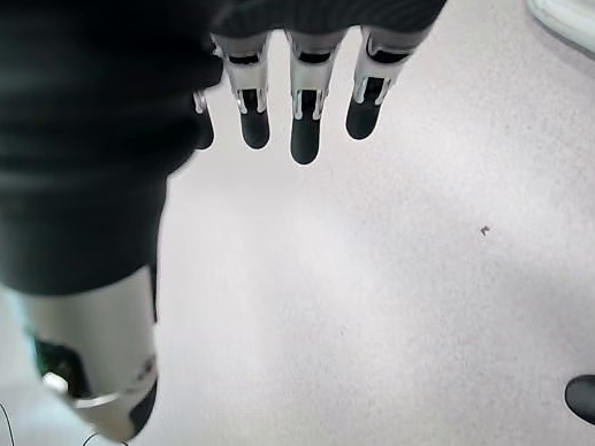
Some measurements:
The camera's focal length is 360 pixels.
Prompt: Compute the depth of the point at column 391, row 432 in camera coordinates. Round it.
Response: 21 inches.

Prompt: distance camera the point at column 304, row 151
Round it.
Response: The camera is 7 inches from the point at column 304, row 151.

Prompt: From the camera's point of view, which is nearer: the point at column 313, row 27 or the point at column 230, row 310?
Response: The point at column 313, row 27 sits closer.

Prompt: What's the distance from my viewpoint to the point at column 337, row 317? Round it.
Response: I'd estimate 25 inches.

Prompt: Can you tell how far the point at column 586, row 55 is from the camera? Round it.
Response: It's about 20 inches away.

